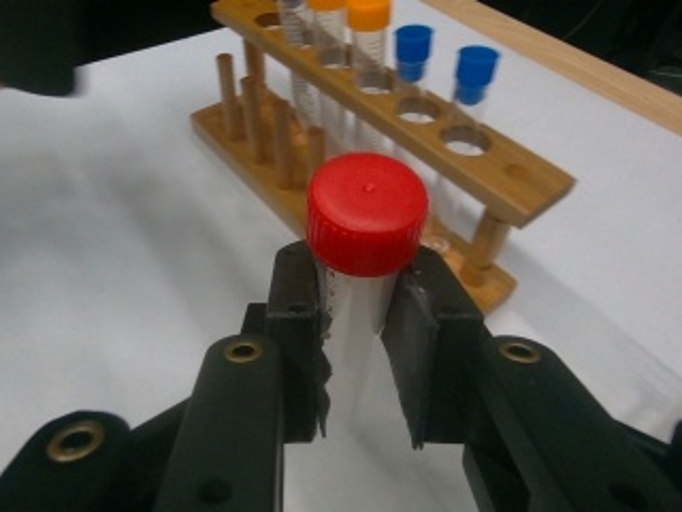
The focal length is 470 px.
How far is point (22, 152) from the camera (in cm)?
33.6
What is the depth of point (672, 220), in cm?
29.4
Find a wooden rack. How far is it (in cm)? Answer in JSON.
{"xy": [248, 124], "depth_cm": 28.1}
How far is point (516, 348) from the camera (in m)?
0.07
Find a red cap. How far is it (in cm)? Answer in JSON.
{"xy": [367, 212], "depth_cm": 6.5}
